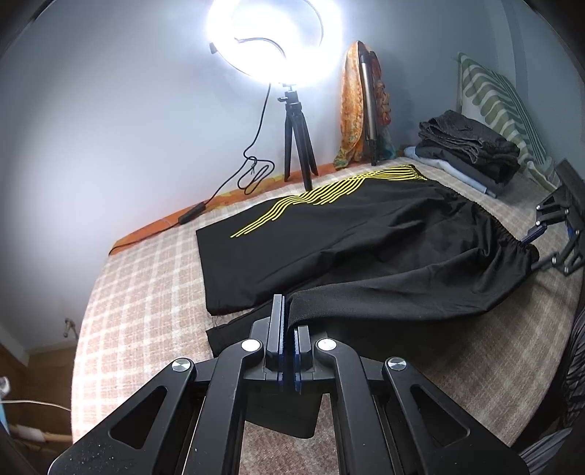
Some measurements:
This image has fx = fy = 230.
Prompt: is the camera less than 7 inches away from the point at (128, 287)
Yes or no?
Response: No

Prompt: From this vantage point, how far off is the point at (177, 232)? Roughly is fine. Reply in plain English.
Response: Depth: 16 inches.

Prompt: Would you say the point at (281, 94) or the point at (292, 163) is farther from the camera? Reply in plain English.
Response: That's the point at (292, 163).

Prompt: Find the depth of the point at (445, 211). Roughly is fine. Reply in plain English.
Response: About 12 inches.

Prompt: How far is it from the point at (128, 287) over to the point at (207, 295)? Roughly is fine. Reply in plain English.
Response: Estimated: 7 inches.

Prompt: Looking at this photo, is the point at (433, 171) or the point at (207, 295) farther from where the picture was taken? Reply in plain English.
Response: That would be the point at (433, 171).

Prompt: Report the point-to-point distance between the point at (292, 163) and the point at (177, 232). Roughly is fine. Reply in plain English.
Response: About 12 inches, straight-line.

